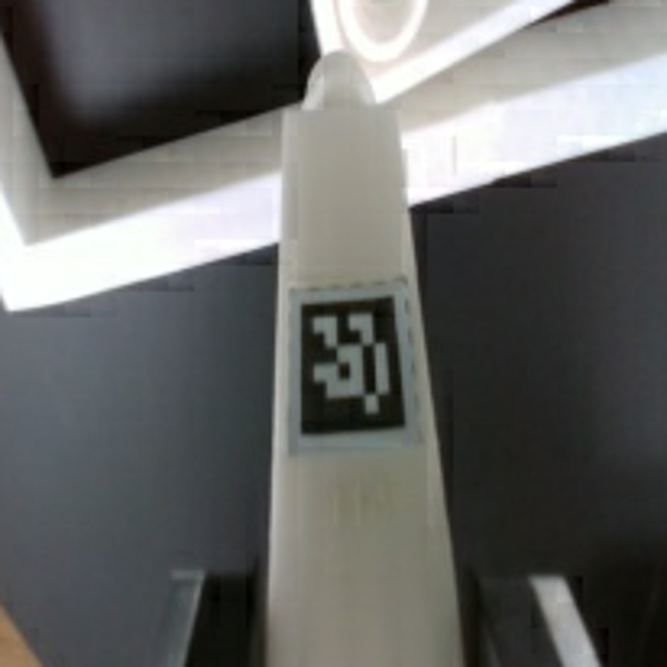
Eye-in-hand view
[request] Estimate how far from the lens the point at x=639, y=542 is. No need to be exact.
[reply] About 37 centimeters
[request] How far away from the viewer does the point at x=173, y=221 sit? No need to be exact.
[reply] About 22 centimeters
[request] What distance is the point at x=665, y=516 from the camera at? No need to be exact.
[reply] About 35 centimeters
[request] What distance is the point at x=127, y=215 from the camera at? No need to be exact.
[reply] About 22 centimeters
